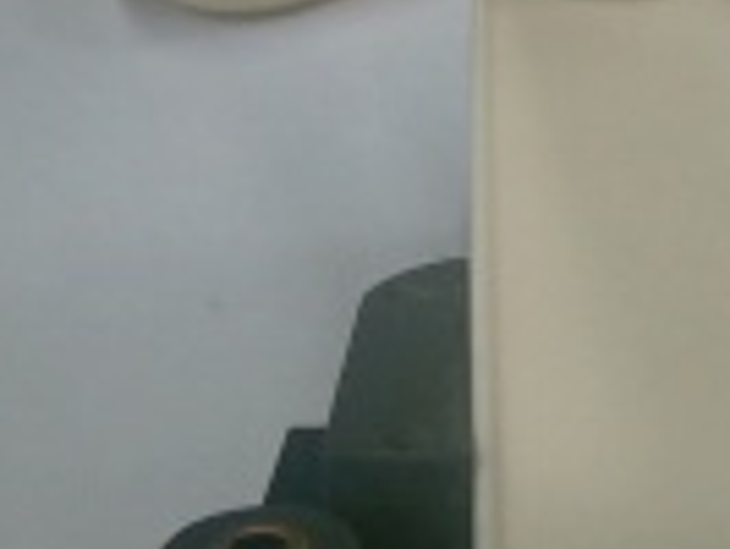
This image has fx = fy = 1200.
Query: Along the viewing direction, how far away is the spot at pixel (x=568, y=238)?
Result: 8.9cm
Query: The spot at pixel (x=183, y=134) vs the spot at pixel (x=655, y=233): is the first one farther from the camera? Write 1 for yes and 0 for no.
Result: 1
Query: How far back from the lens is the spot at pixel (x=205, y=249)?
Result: 23.5cm
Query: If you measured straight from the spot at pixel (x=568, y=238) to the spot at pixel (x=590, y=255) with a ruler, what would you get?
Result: 0.2cm
